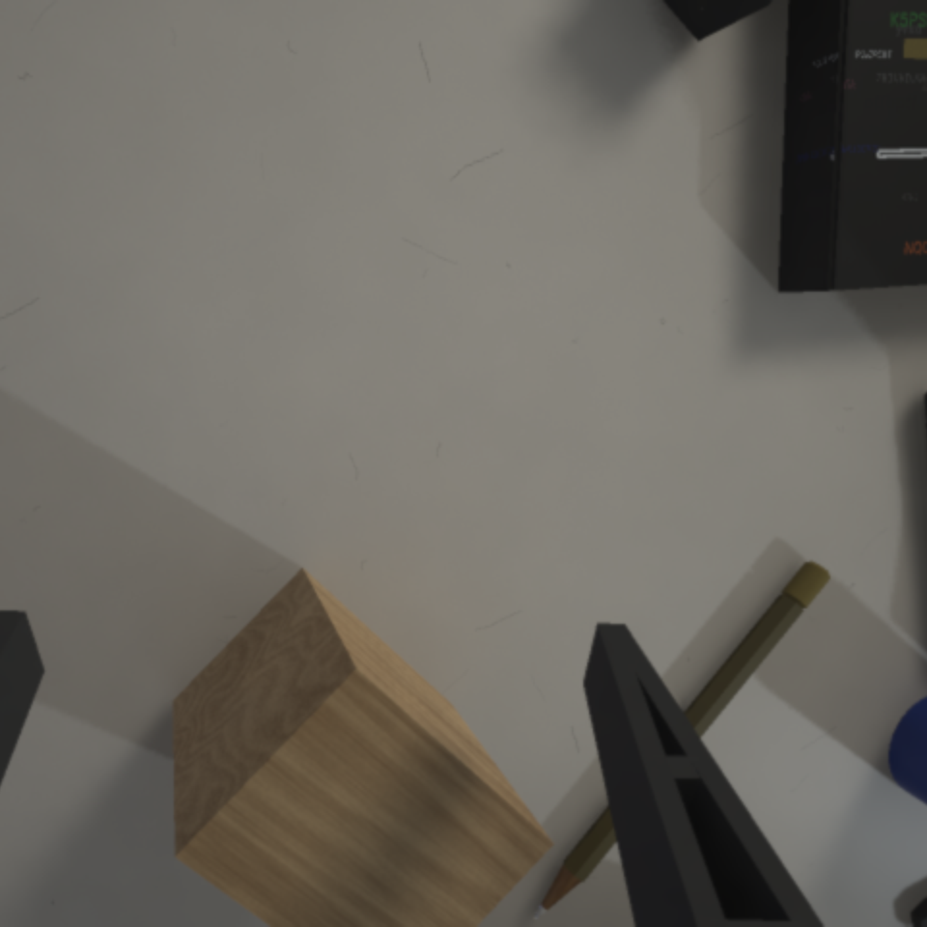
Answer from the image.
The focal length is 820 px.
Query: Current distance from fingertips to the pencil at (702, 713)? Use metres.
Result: 0.134 metres
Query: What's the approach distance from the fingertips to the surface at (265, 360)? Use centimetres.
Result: 7.0 centimetres
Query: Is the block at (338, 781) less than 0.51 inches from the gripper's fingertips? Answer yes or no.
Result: no
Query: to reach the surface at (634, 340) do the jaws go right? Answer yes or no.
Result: yes
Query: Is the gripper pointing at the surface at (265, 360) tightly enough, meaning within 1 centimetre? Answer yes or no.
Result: no
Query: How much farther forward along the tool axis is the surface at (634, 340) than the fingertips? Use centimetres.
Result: 9.2 centimetres
